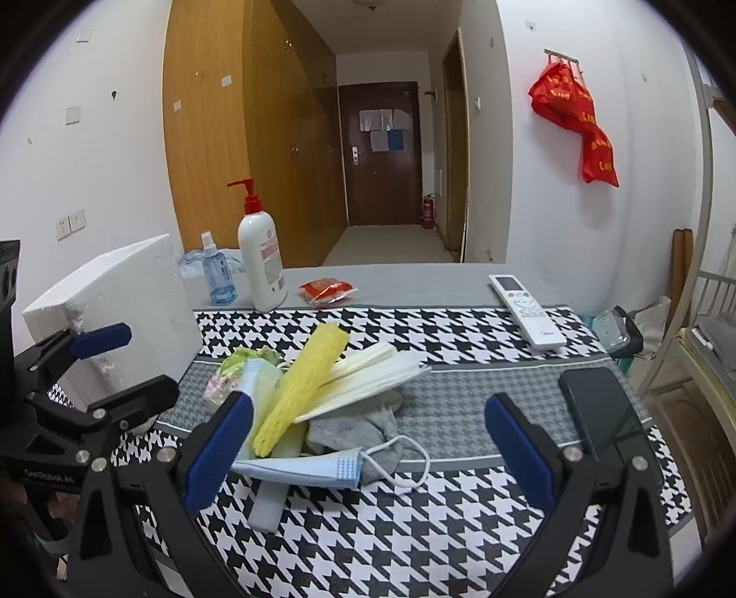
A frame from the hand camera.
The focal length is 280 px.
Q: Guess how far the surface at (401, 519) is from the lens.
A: The camera is 15.3 cm from the surface at (401, 519).
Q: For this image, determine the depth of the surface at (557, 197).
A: The surface at (557, 197) sits about 102.4 cm away.
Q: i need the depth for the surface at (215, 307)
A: The surface at (215, 307) sits about 43.8 cm away.
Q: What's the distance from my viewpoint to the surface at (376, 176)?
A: 345.2 cm from the camera.
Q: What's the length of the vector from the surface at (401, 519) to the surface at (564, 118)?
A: The distance is about 142.7 cm.
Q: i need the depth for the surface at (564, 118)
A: 77.4 cm or so.
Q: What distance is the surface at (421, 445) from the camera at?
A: That's 20.5 cm.
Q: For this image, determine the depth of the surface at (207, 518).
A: I'd estimate 14.5 cm.
